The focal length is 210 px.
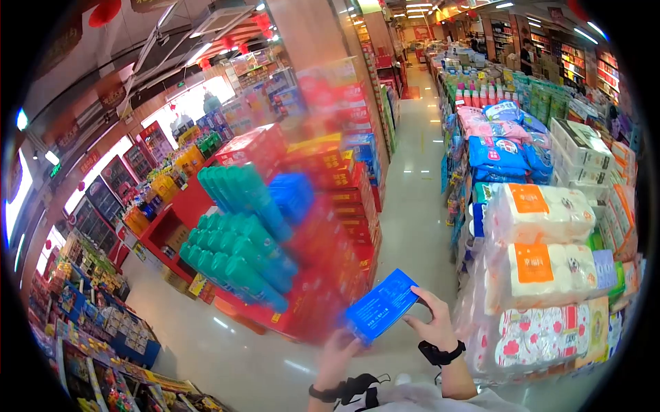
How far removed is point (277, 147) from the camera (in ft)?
3.650

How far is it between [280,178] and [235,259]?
14.42 inches

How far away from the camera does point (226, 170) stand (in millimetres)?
582

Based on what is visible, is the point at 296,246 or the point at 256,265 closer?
the point at 256,265

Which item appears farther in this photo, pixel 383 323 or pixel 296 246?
pixel 296 246

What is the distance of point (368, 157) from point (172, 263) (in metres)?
2.466

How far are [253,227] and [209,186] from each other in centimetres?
29.9

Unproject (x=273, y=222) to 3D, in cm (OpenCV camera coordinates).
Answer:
(-17.3, 5.1, 63.4)

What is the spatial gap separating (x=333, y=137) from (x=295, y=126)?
612 mm

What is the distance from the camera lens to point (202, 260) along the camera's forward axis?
1.728 ft

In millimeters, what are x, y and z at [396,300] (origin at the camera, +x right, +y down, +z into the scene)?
(113, 163, 326)

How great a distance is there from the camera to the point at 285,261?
65.9cm

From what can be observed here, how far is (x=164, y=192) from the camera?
1.715 meters

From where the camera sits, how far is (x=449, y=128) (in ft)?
5.279

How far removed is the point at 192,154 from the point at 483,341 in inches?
110.45

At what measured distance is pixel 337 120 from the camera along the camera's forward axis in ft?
5.247

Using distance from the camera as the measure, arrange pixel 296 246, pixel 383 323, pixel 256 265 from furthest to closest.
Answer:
pixel 296 246 → pixel 256 265 → pixel 383 323

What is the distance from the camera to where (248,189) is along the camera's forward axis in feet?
1.810

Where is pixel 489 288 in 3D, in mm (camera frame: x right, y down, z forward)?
(510, 263, 494)

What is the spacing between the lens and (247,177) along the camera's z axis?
546 mm

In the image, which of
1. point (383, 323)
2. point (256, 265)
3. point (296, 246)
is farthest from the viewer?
point (296, 246)

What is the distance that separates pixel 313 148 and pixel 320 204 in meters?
0.420
